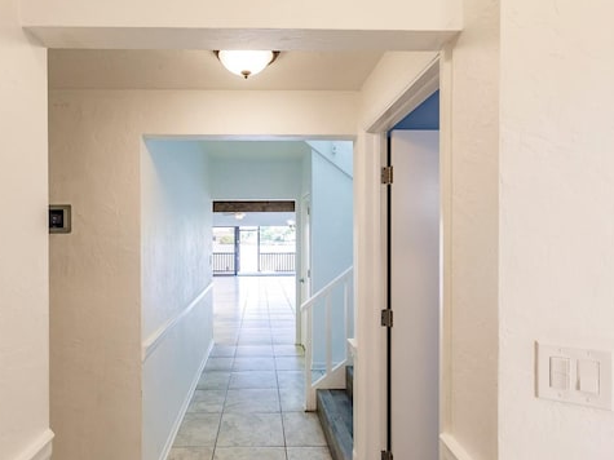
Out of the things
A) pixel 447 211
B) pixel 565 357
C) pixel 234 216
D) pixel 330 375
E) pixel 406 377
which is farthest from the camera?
pixel 234 216

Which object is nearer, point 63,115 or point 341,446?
point 63,115

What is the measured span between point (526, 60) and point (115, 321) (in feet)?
6.70

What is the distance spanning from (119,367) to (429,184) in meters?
1.87

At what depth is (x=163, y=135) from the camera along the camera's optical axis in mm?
2085

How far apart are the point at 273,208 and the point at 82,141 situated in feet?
19.3

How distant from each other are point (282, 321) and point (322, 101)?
5482mm

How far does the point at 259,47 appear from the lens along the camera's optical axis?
1.18 m

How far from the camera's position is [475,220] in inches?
40.1

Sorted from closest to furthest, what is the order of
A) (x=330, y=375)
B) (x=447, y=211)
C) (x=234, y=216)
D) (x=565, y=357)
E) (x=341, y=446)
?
1. (x=565, y=357)
2. (x=447, y=211)
3. (x=341, y=446)
4. (x=330, y=375)
5. (x=234, y=216)

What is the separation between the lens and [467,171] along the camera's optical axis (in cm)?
107

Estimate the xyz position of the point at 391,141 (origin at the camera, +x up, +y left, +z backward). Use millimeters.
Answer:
(438, -409, -2052)

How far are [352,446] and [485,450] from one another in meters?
1.72

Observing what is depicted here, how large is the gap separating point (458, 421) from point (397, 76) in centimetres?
122

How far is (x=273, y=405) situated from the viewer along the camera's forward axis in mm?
3477

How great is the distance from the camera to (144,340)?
2.11 metres

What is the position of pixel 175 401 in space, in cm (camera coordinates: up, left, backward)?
(-128, 99, -286)

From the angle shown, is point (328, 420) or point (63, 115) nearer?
point (63, 115)

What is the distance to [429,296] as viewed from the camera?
6.70 ft

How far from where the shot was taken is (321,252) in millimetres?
4171

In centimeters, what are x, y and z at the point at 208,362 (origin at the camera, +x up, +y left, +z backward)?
(-156, 116, -457)

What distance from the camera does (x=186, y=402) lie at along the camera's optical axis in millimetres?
3292

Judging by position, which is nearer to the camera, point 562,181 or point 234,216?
point 562,181
